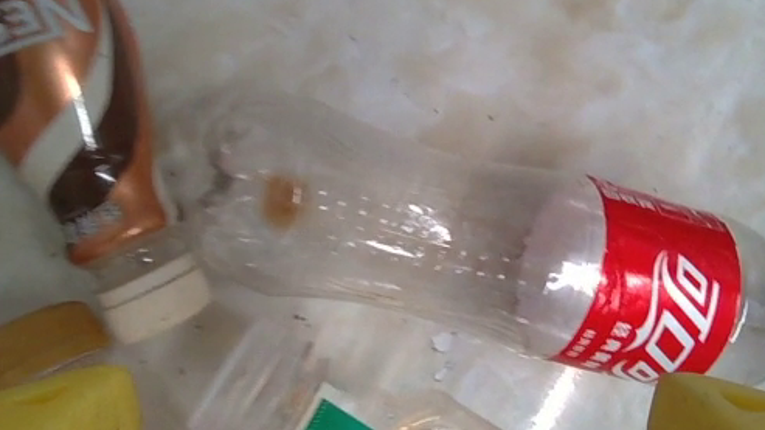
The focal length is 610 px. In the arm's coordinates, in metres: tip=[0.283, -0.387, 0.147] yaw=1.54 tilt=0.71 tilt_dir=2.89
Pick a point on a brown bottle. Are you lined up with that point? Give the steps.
Brown bottle: pixel (36, 64)
Where the gripper would land if lowered vertically: (325, 354)
Offset right in the image ≈ -0.087 m
Offset up in the image ≈ 0.079 m
Image right, in the arm's axes = (cos(yaw), sin(yaw)) = (cos(1.54), sin(1.54)) = (0.031, 1.000)
Image up, in the arm's axes = (-sin(yaw), cos(yaw)) = (-1.000, 0.031)
Move = offset right × image right + offset up × image up = -0.087 × (0.031, 1.000) + 0.079 × (-1.000, 0.031) = (-0.082, -0.085) m
Target = tip + move = (0.283, -0.387) + (-0.082, -0.085) = (0.201, -0.472) m
Length of the move = √((-0.082)² + (-0.085)²) = 0.118 m
Lined up (within 0.02 m)? 0.118 ≥ 0.02, so no
